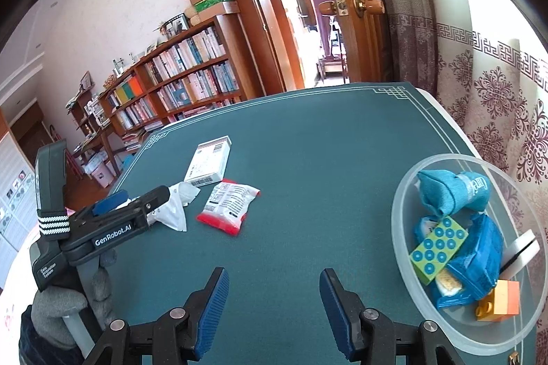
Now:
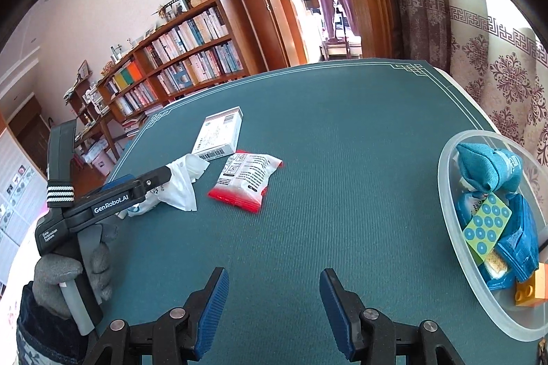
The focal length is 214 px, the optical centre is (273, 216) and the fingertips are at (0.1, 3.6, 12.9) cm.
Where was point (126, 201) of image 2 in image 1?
[129, 231]
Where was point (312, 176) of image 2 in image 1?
[287, 204]
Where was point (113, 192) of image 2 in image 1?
[114, 222]
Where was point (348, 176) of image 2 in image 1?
[319, 203]
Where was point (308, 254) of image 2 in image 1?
[280, 271]
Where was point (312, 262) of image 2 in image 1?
[284, 279]
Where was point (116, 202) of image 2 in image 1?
[118, 233]
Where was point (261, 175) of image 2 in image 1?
[240, 203]
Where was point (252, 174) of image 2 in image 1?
[232, 202]
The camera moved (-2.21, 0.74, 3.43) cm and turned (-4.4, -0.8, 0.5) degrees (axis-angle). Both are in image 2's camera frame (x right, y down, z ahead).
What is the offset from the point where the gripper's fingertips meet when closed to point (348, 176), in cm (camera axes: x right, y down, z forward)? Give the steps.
Match in image 1: (319, 203)
Lens distortion: too large to triangulate
Estimated depth ≈ 20.3 cm
Right of the camera ≈ 7.6 cm
Down from the camera ≈ -4.0 cm
Offset = (right, down, depth) - fingertips = (7.6, -4.0, 20.3) - (0.1, 3.6, 12.9) = (7.5, -7.6, 7.4) cm
Between the fingers? no
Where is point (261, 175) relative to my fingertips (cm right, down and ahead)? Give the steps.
Match in image 1: (240, 203)
Lens distortion: small
With the camera's turn undone = (240, 203) rotated by (4.4, 0.8, -0.5) degrees = (243, 187)
Shift in x = 243 - 261 = -18 px
Pixels from centre = 243 - 273 = -30 px
Depth = (focal length · move right - pixels from centre · move ahead) / shift = (214 · (-2.21) - (-30) · 3.43) / (-18) = (-472.94 - (-102.9)) / (-18) = -370.04 / (-18) = 20.6 cm
Right of the camera = (x - centre x) · depth / focal length = (261 - 273) · 20.6 / 214 = -1.2 cm
Down from the camera = (y - centre y) · depth / focal length = (175 - 216) · 20.6 / 214 = -3.9 cm
Offset = (right, down, depth) - fingertips = (-1.2, -3.9, 20.6) - (0.1, 3.6, 12.9) = (-1.3, -7.5, 7.7) cm
Between the fingers? no
